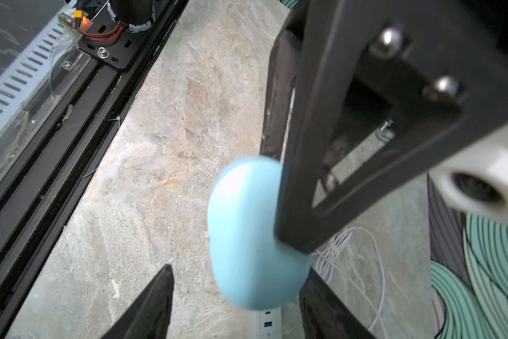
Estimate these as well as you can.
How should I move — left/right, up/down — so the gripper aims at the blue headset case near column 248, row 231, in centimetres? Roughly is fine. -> right: 1 cm and up: 4 cm
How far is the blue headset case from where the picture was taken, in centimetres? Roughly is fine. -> about 7 cm
